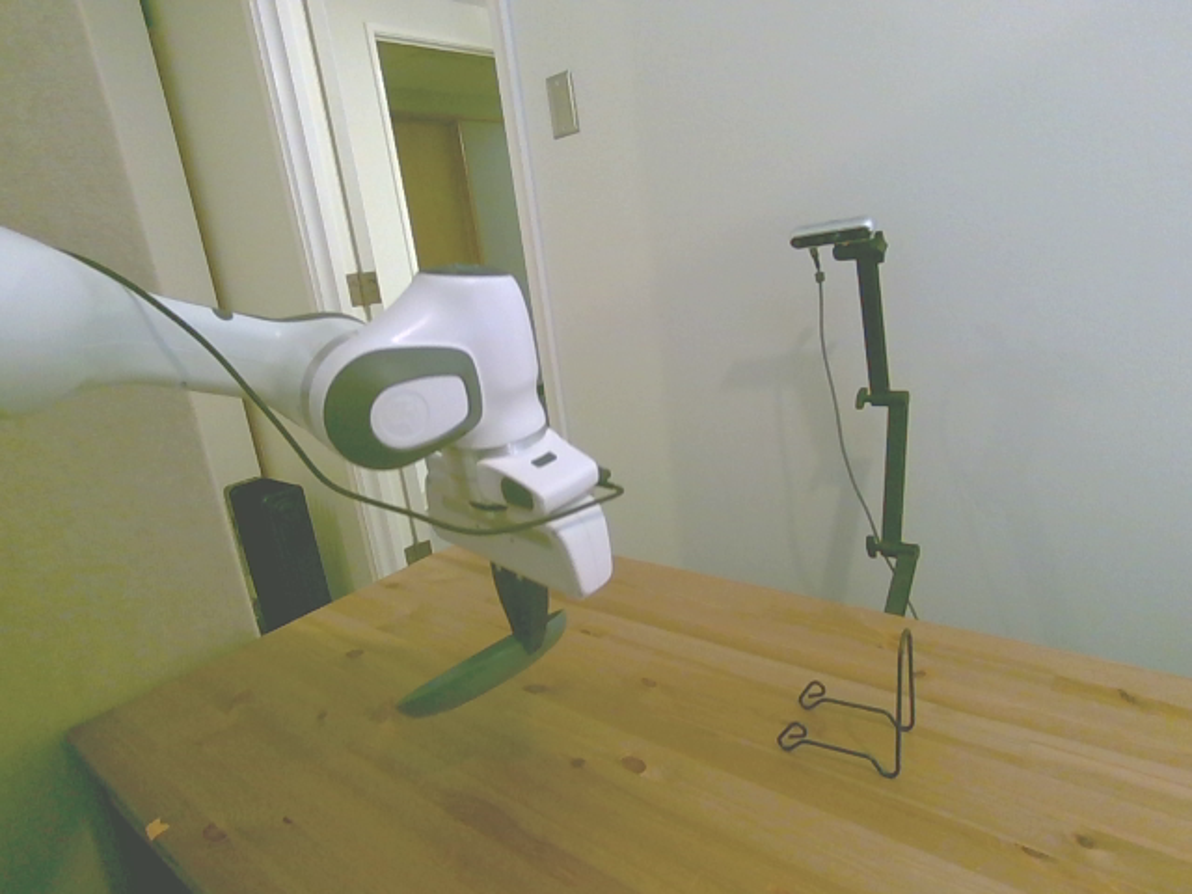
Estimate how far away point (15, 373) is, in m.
0.36
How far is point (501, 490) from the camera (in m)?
0.56
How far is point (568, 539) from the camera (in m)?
0.55
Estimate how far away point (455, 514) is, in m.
0.66
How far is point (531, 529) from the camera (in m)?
0.59
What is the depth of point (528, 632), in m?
0.66
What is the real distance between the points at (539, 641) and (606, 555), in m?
0.15
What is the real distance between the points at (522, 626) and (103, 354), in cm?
38.9
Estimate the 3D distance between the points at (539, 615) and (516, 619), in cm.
2.3
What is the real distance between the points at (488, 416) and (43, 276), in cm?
27.3
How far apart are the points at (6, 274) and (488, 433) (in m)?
0.29
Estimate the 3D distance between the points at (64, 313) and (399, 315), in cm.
19.3
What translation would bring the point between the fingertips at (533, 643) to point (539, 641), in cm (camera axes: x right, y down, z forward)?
0.6, -0.5, -1.1
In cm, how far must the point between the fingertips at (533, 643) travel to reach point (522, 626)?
3.0
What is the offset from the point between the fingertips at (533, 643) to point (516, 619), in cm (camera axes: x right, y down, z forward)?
-1.4, -2.7, -1.8
